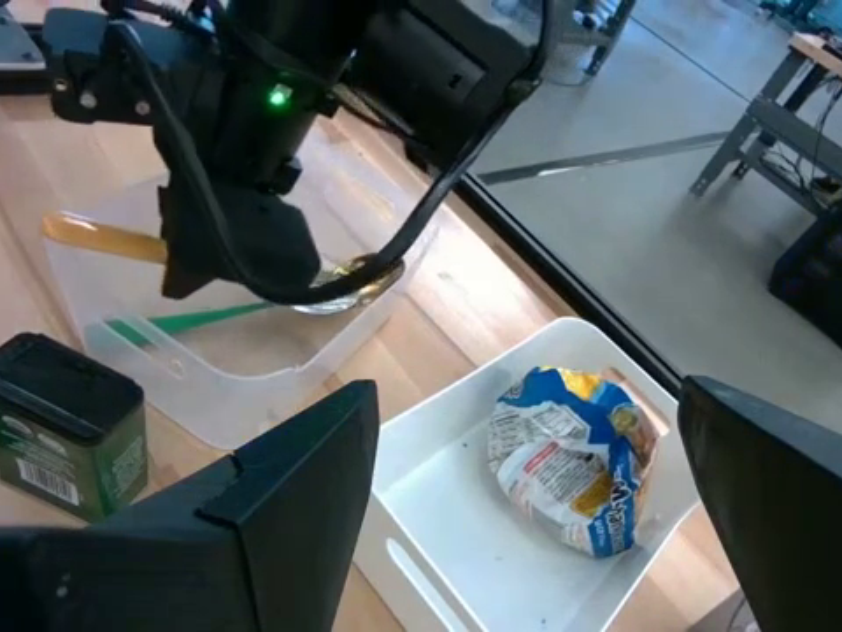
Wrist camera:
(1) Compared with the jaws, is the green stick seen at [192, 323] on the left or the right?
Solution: left
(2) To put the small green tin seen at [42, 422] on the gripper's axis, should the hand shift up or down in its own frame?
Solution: down
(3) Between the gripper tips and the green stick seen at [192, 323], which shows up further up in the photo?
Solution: The green stick seen at [192, 323].
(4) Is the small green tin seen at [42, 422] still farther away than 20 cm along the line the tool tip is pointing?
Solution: No.
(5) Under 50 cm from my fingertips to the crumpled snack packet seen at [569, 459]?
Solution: Yes.
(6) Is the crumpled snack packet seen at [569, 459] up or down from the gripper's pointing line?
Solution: down
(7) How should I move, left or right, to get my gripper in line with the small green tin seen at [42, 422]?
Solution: left
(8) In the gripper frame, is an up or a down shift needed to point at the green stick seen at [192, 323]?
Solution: down
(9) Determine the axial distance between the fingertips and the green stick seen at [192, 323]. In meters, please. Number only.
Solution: 0.242
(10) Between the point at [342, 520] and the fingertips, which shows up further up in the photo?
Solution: The fingertips.
